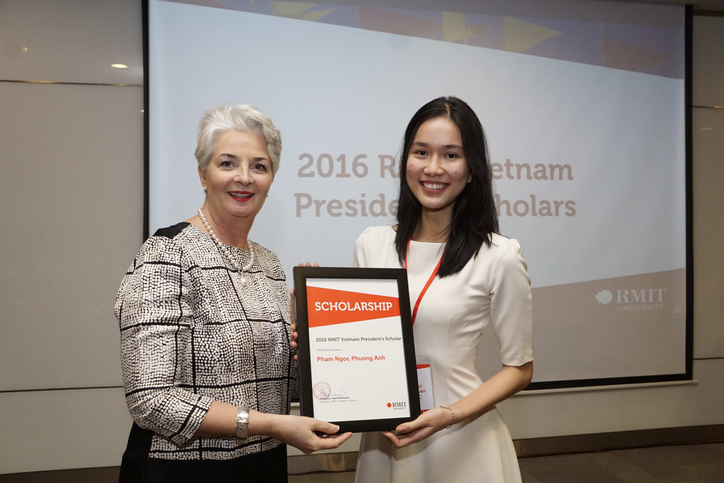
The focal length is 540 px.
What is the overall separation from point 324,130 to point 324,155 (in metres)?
0.17

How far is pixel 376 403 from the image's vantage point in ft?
4.77

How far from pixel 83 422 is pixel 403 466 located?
286 cm

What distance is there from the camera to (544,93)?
4.06 m

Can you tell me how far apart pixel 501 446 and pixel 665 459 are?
3211 mm

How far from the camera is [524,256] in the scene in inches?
159

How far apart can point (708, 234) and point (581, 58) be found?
1.78 m

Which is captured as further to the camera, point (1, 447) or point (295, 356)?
point (1, 447)

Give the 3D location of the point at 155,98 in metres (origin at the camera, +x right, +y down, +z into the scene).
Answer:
(-1.35, -0.94, 3.51)

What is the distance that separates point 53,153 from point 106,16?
98cm

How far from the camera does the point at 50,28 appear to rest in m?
3.53

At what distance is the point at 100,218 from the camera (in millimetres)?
3584

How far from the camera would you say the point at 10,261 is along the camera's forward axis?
11.5 ft

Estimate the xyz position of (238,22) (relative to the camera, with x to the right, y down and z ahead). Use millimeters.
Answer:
(-825, -1462, 3588)

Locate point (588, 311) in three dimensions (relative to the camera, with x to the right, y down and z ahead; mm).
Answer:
(1745, 543, 4145)

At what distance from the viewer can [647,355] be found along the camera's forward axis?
13.9 feet

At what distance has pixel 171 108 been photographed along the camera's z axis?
138 inches

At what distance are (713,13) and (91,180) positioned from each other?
16.2ft

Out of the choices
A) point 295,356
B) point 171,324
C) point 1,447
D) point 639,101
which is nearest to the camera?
point 171,324

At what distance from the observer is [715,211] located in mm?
4371

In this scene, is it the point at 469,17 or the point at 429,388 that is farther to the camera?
the point at 469,17

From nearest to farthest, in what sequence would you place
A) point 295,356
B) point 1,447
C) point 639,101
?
point 295,356 → point 1,447 → point 639,101

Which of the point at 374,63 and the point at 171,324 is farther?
the point at 374,63
